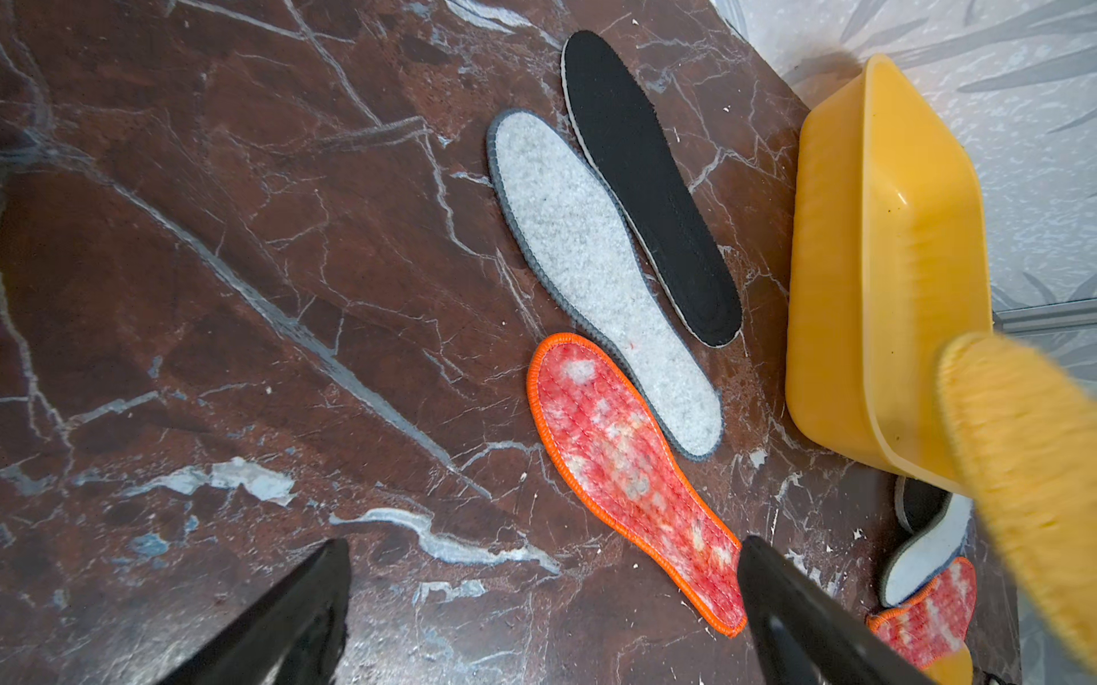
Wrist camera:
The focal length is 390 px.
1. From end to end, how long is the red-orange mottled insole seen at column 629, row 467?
About 23.8 cm.
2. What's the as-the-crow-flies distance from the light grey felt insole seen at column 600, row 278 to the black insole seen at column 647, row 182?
About 8.7 cm apart.
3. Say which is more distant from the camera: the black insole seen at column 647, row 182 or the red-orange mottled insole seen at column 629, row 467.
The more distant is the black insole.
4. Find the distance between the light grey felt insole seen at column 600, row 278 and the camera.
The camera is 25.6 cm from the light grey felt insole seen at column 600, row 278.
